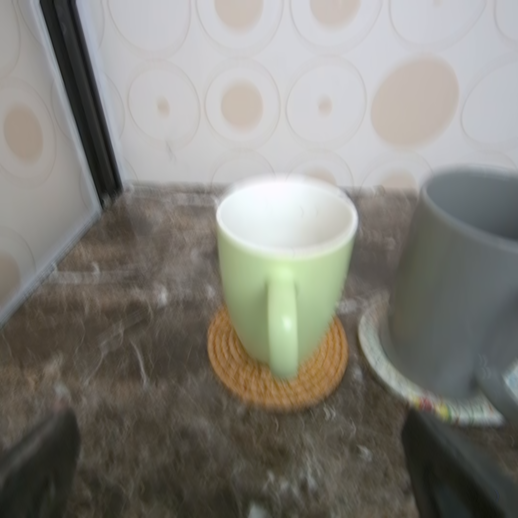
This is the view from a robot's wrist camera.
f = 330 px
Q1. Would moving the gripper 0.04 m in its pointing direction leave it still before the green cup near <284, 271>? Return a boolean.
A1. true

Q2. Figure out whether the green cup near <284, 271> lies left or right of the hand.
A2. The green cup near <284, 271>? right.

